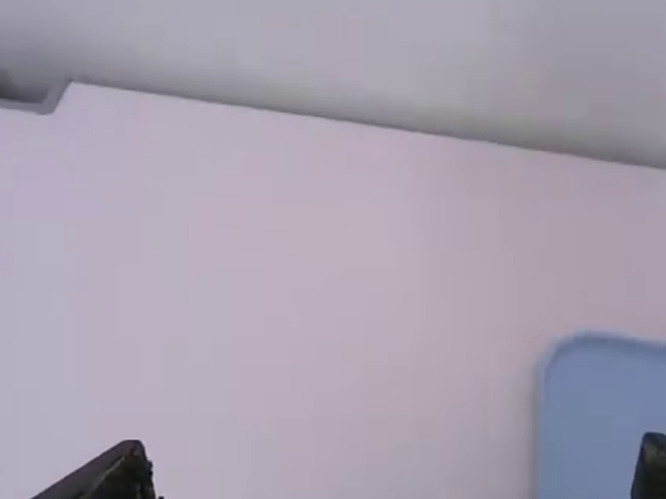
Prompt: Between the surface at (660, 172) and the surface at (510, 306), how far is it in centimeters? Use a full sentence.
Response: The real-world distance between the surface at (510, 306) and the surface at (660, 172) is approximately 16.1 centimetres.

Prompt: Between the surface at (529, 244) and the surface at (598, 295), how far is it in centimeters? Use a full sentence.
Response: The real-world distance between the surface at (598, 295) and the surface at (529, 244) is approximately 5.2 centimetres.

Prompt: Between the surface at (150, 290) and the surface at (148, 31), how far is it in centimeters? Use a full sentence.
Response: The real-world distance between the surface at (148, 31) and the surface at (150, 290) is approximately 18.2 centimetres.

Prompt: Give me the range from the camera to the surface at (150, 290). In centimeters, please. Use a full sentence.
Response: From the viewpoint of this photo, the surface at (150, 290) is 35.4 centimetres away.

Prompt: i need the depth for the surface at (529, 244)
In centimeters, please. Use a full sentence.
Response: Along the camera's viewing axis, the surface at (529, 244) is 37.4 centimetres out.

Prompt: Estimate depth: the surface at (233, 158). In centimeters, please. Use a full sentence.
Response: The estimated depth of the surface at (233, 158) from the camera is 40.6 centimetres.

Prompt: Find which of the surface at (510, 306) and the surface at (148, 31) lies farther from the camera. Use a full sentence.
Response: When the surface at (510, 306) and the surface at (148, 31) are compared by camera distance, the farther is the surface at (148, 31).

